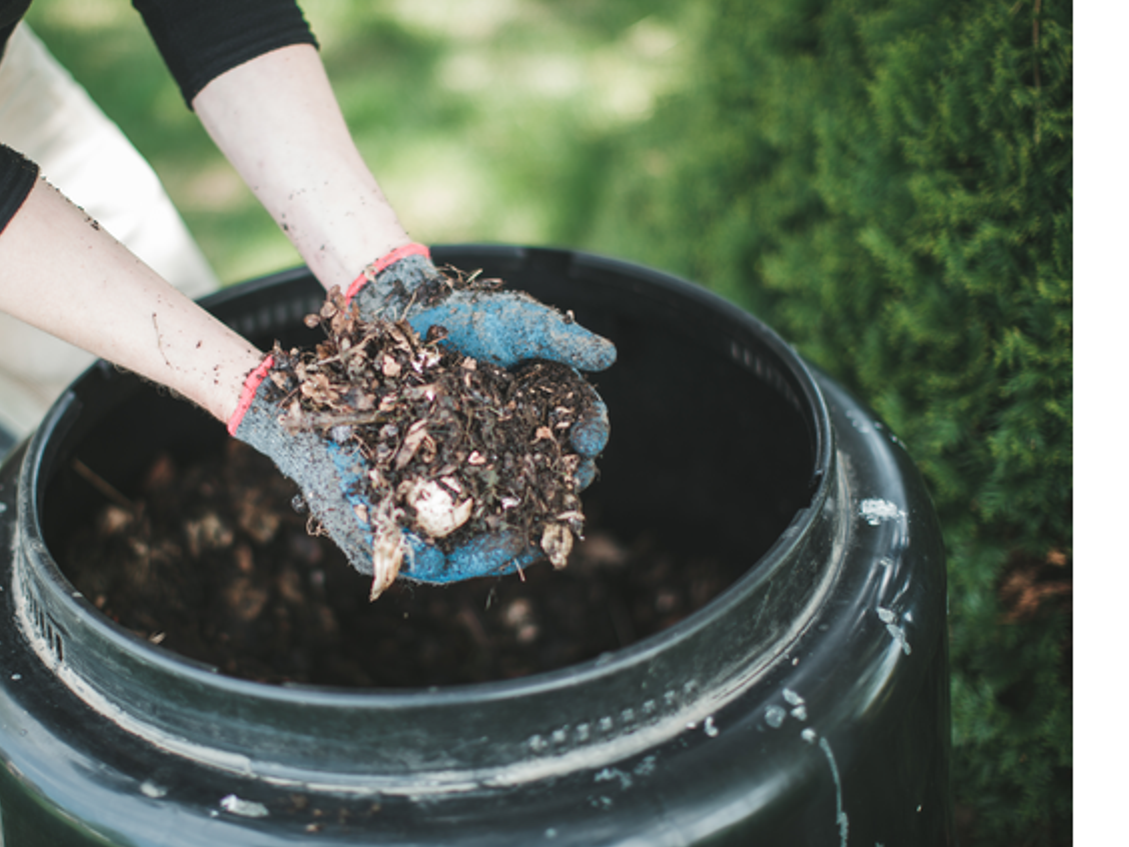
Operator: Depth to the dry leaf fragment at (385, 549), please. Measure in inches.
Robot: 29.2 inches
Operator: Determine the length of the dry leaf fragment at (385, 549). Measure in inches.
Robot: 2.2 inches
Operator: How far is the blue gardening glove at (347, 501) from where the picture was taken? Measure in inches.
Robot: 30.6 inches
